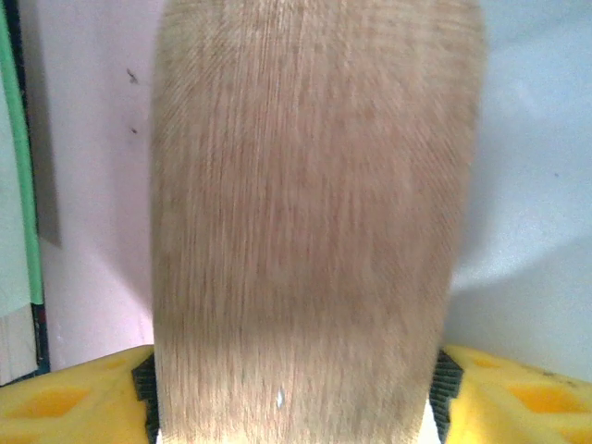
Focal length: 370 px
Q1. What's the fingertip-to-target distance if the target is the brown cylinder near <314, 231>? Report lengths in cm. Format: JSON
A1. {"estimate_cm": 4.3}

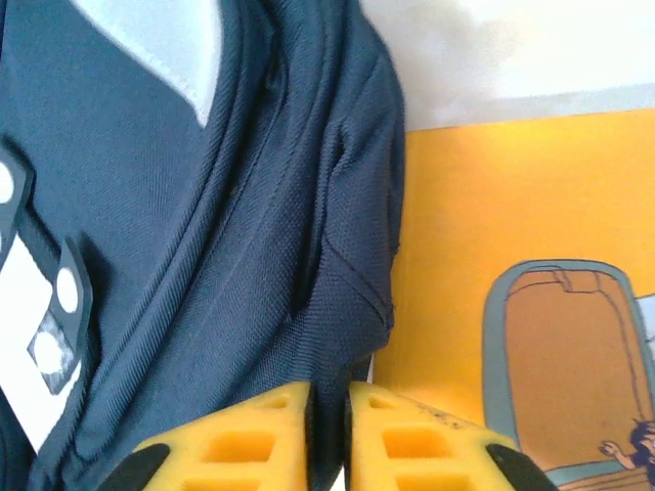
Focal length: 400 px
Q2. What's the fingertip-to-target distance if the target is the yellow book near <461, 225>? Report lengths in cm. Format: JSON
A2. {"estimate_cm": 5.5}

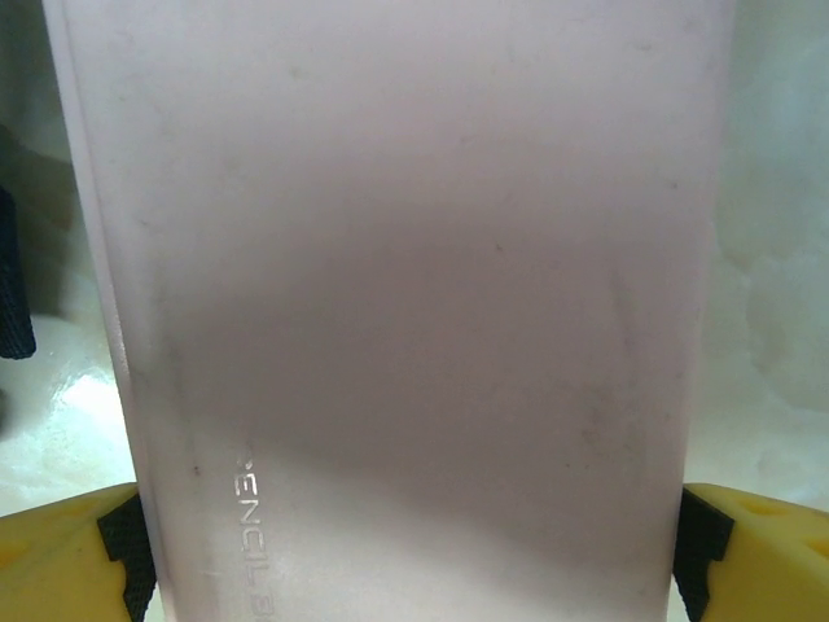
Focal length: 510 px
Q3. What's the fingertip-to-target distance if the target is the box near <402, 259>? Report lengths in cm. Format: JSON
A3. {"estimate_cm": 5.0}

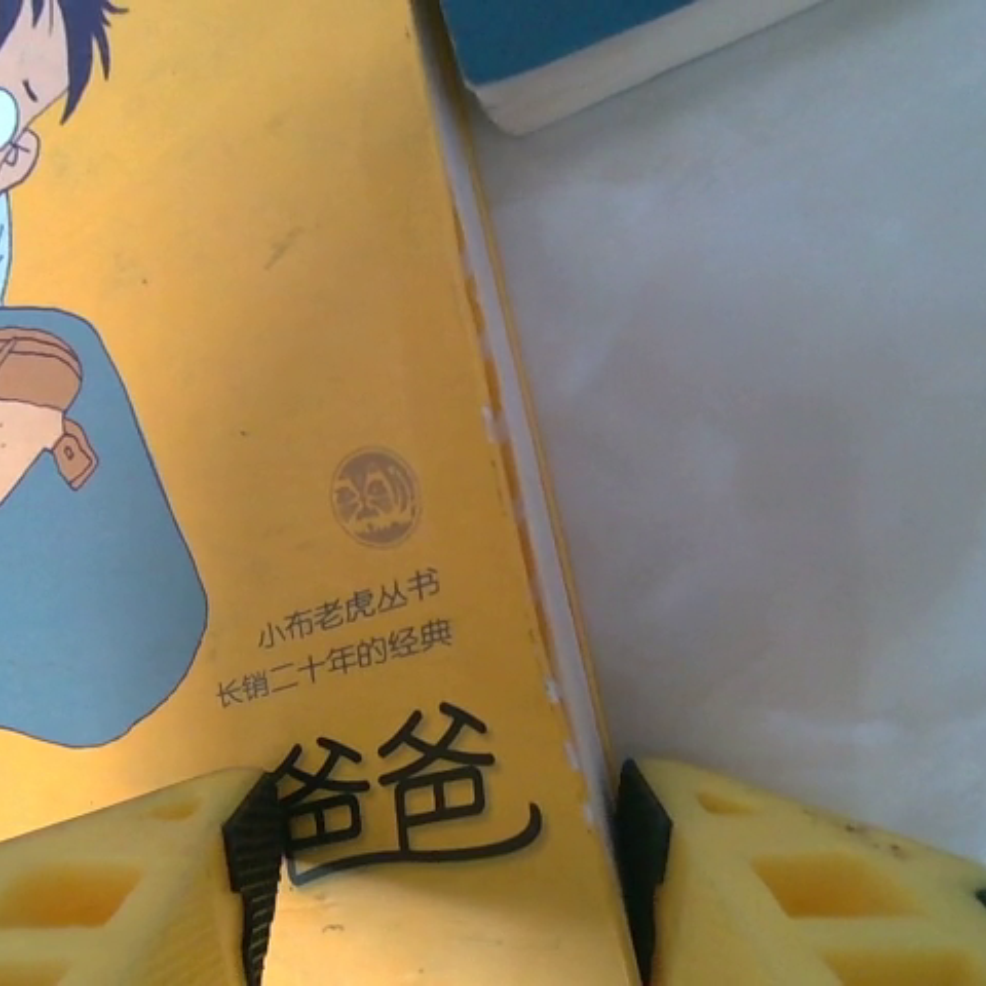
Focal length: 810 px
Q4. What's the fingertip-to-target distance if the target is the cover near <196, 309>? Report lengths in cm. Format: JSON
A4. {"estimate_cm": 6.2}

